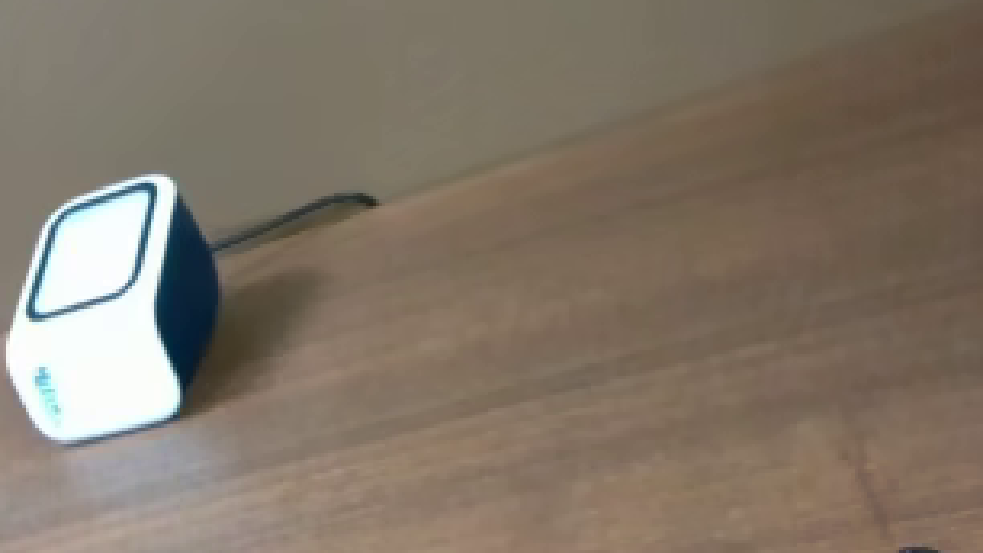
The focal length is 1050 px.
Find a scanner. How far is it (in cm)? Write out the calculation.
Pixel: (114, 310)
Endpoints: (8, 335), (217, 283)
Size in the image = √((217 - 8)² + (335 - 283)²) = 215 px
Real size ≈ 11.0 cm
Depth = focal length × real size / size in the image = 1050 × 11.0 / 215 = 53.7 cm
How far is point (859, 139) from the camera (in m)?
0.492
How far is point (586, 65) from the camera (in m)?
0.600
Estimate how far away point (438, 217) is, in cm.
60.1
